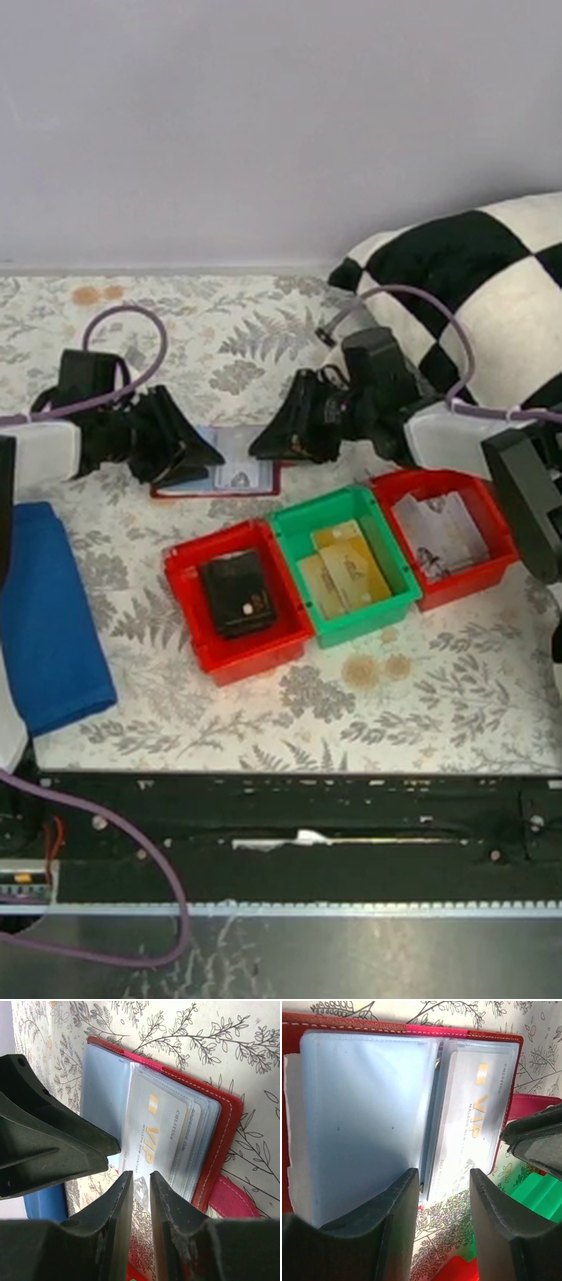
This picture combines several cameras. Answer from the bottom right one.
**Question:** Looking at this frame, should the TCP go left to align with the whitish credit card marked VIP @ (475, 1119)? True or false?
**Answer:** false

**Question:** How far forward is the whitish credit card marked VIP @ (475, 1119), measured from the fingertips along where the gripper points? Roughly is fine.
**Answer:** roughly 0.03 meters

